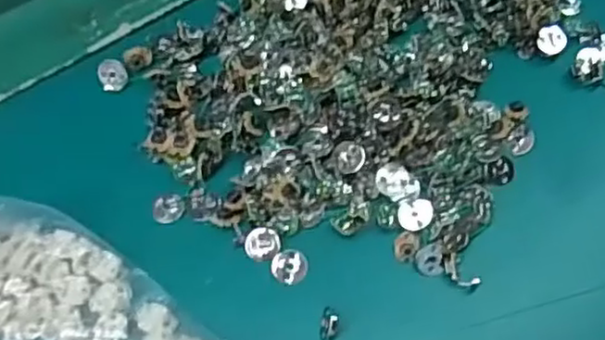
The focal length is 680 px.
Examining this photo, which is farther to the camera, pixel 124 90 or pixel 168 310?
pixel 124 90

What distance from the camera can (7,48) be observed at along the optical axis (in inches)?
14.96

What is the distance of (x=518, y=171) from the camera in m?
0.330

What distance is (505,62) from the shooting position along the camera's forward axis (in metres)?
0.355

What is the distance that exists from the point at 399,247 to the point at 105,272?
132 millimetres

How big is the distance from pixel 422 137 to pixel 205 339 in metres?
0.136

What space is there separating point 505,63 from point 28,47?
0.251m

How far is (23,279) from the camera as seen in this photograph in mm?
319

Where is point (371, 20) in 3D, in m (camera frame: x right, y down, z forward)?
(0.038, -0.080, 0.362)

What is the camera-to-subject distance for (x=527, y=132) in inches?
13.15

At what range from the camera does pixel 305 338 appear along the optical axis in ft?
1.004

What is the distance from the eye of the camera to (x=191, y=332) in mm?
305

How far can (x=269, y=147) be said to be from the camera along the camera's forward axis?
0.337 meters

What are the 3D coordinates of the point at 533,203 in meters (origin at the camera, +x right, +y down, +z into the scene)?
(0.113, 0.017, 0.323)

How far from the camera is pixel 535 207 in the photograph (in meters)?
0.322

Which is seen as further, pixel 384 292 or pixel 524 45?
pixel 524 45

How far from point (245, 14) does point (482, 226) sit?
169 millimetres

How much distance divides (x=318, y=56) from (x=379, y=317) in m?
0.133

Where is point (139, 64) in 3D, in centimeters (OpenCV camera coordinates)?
(-8.3, -5.5, 36.8)

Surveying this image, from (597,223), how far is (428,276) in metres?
0.088

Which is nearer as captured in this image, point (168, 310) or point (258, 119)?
point (168, 310)
